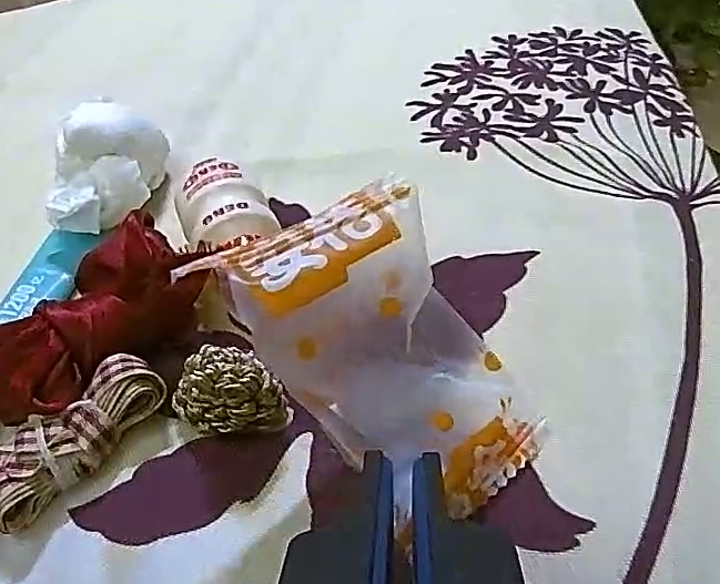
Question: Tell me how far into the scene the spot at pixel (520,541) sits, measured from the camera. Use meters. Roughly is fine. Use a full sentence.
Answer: The z-distance from the camera to the spot at pixel (520,541) is 0.13 meters.

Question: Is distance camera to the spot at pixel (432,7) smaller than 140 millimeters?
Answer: No

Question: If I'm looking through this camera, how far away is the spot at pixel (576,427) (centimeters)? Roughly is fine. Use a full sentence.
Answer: Measured from the camera, the spot at pixel (576,427) is 15 centimeters away.

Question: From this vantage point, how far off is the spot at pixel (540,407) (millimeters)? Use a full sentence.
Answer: The spot at pixel (540,407) appears at a camera distance of 150 millimeters.

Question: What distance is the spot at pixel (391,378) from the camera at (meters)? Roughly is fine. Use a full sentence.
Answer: The camera sees the spot at pixel (391,378) at a depth of 0.13 meters.

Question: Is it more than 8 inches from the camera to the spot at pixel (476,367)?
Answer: No

